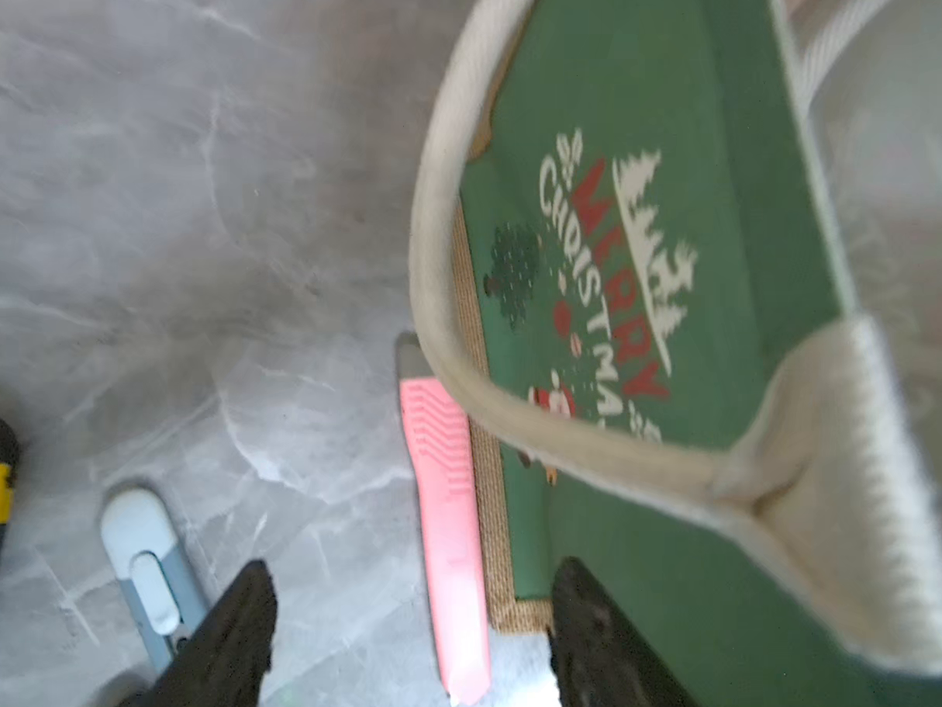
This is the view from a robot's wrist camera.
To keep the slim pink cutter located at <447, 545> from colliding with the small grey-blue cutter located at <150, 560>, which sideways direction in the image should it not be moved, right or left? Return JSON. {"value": "left"}
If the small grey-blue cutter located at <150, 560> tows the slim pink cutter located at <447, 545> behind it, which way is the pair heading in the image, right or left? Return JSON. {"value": "left"}
